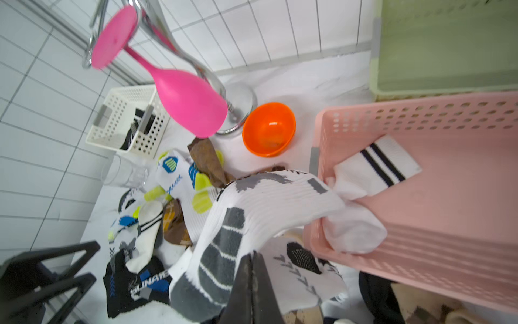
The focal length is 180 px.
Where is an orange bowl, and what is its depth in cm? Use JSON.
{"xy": [268, 130], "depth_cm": 39.8}
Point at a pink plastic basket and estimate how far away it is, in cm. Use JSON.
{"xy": [448, 214], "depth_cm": 25.4}
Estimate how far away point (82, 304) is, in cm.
50.8
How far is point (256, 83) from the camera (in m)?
0.488
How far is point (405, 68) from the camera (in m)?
0.338
